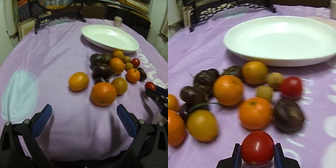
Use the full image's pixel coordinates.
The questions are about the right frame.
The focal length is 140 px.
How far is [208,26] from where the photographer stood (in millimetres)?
519

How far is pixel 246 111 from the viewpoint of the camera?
15.4 cm

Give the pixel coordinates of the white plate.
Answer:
(335, 35)

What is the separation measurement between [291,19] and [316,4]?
947 millimetres

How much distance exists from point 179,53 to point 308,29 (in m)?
0.368

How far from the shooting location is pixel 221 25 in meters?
0.529

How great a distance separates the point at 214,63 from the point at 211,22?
36.4cm

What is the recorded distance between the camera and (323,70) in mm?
227

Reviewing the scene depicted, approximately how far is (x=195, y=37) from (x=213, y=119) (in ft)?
1.376

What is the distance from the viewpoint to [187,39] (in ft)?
1.592

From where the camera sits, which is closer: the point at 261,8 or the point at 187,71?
the point at 187,71

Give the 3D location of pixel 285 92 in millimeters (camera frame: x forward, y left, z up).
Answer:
(179, -42, -11)

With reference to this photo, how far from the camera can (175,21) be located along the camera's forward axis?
1.380 meters

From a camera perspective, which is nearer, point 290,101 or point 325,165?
point 325,165

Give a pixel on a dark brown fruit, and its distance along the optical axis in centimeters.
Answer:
[288,115], 14.2 centimeters

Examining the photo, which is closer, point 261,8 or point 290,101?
point 290,101

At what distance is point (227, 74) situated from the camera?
217 mm

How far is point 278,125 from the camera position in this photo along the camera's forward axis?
14.7cm

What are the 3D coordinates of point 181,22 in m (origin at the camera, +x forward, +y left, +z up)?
(1.419, 0.813, 0.754)

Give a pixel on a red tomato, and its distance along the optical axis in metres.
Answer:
[257,148], 0.102 metres
